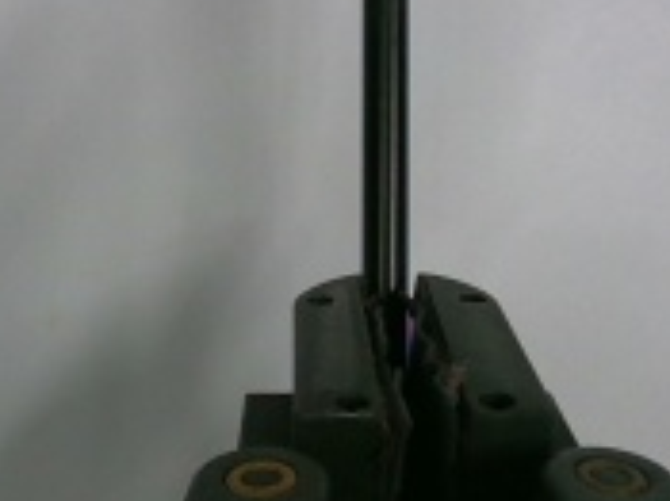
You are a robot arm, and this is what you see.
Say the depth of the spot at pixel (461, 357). Roughly 8.8cm from the viewpoint.
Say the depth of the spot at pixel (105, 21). Roughly 14.5cm from the viewpoint.
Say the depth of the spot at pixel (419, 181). Roughly 14.9cm from the viewpoint.
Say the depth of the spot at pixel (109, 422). Roughly 14.0cm from the viewpoint.
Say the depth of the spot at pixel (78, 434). Roughly 13.9cm from the viewpoint.
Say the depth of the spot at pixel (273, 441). Roughly 8.5cm from the viewpoint.
